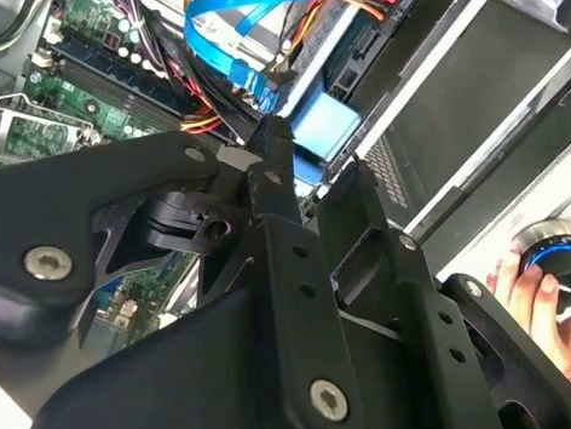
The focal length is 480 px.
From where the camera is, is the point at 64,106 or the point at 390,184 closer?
the point at 390,184

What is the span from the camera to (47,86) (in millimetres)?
344

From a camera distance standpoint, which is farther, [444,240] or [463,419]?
[444,240]

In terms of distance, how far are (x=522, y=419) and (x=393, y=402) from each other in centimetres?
3.4

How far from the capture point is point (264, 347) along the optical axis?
0.072 metres

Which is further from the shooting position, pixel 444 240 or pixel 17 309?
pixel 444 240

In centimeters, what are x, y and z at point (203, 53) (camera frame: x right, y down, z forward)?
(-3.2, -6.2, 18.3)

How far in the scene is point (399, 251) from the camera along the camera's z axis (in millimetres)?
117

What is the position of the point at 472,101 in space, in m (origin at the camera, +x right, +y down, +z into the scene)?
(0.106, -0.064, 0.269)

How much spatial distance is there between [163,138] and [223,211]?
0.069ft

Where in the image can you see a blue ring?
(559,252)

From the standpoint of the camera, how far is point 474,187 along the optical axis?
0.691 ft

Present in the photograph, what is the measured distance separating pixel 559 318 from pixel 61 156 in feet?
1.589

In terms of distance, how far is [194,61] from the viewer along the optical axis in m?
0.281

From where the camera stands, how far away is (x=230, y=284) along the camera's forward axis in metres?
0.101

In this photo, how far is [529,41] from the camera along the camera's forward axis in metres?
0.236

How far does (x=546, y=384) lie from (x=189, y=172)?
0.083 metres

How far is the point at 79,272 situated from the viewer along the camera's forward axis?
67 mm
